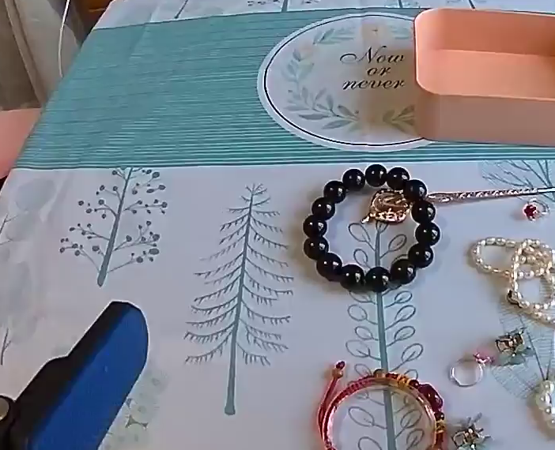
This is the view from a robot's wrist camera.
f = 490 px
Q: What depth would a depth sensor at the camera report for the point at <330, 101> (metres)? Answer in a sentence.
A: The camera is 0.395 meters from the point at <330, 101>.
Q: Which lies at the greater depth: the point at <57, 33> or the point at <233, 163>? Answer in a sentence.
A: It would be the point at <57, 33>.
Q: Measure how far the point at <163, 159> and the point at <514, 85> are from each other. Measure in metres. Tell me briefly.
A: roughly 0.306 meters
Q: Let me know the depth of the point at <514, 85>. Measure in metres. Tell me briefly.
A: Roughly 0.375 meters from the viewpoint.
